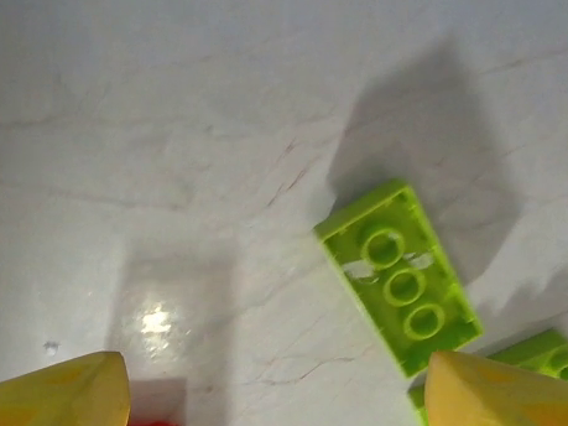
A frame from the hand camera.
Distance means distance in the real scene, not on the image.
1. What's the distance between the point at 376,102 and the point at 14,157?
Somewhere around 10.7 centimetres.
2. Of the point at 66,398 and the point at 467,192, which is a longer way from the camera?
The point at 467,192 is deeper.
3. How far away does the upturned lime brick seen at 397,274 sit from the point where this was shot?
15.5 centimetres or so.
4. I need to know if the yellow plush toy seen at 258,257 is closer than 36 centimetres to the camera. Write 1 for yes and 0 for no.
This image doesn't seem to have a yellow plush toy in it.
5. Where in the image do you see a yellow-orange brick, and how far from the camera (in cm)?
I don't see any yellow-orange brick in this image.
